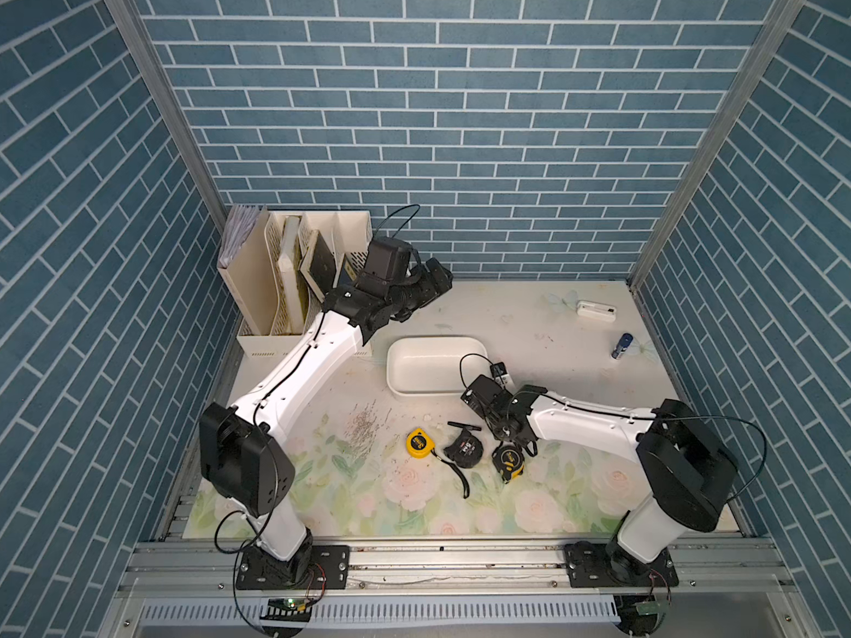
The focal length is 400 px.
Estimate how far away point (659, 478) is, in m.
0.47
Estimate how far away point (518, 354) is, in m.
1.07
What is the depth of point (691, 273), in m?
1.02
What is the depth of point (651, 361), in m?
1.06
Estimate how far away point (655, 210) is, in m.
1.08
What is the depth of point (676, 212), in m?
1.07
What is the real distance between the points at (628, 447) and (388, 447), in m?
0.55
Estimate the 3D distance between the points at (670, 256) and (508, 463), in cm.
73.5
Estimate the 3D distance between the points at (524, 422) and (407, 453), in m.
0.35
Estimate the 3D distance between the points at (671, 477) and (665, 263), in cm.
85.5
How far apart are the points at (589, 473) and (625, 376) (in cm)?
29.1
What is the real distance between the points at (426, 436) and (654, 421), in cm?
52.1
